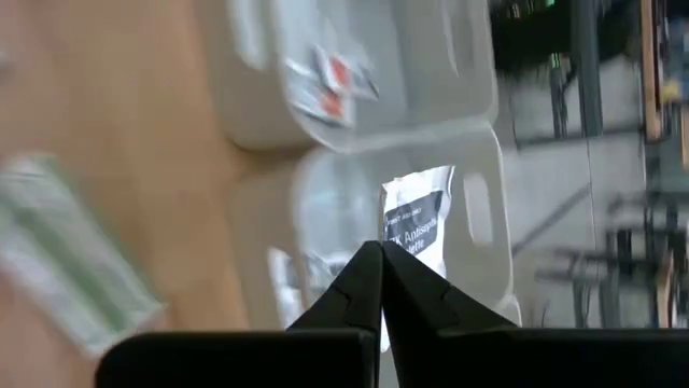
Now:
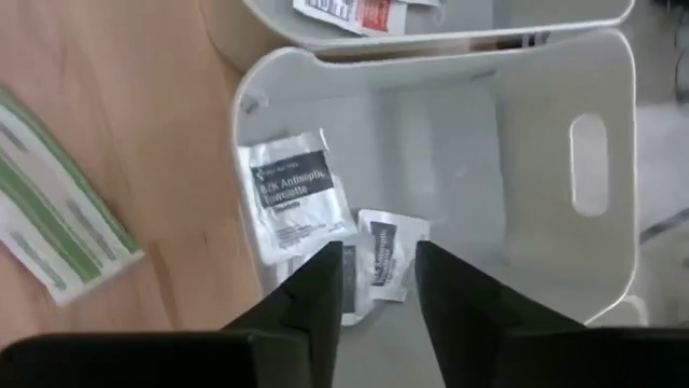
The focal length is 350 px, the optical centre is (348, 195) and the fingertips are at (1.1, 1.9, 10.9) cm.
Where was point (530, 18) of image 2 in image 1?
[432, 109]
